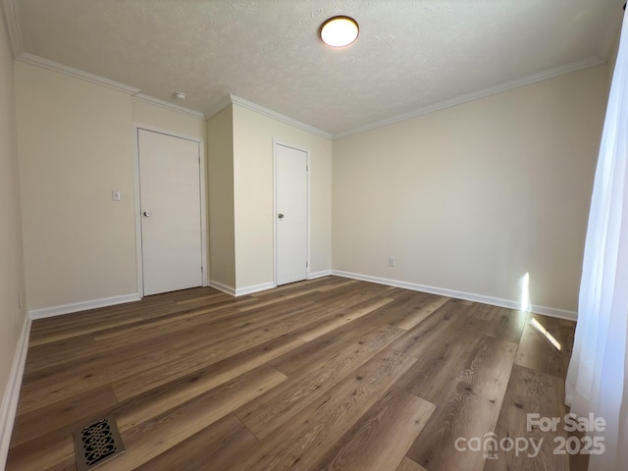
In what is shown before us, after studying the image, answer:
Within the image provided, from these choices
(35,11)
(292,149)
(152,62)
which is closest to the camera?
(35,11)

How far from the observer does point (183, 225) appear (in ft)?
10.8

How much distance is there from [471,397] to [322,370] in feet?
2.70

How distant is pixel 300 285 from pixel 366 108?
262 cm

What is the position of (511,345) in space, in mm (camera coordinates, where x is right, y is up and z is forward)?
(1502, -839, 1833)

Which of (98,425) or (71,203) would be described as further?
(71,203)

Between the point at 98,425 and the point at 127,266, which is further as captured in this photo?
the point at 127,266

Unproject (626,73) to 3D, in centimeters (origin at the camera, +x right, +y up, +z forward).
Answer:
(120, 62, 93)

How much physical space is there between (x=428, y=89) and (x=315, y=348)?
2935 millimetres

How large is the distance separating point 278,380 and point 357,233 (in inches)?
113

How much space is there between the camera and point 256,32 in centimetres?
190

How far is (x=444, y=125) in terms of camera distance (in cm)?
302

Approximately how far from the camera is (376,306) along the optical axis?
8.82 ft

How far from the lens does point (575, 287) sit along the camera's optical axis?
2.29 metres

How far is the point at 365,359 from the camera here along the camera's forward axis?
5.40 ft

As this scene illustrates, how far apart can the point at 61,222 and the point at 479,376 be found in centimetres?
376

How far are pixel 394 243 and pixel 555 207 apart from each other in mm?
1706

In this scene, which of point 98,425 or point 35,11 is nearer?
point 98,425

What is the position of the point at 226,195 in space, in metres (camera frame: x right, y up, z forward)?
(-1.14, 0.52, 3.14)

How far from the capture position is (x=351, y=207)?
404cm

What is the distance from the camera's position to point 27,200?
7.31 feet

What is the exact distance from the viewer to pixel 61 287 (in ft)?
7.89

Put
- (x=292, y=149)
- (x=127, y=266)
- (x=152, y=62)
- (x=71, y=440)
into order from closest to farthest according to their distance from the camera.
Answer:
(x=71, y=440)
(x=152, y=62)
(x=127, y=266)
(x=292, y=149)
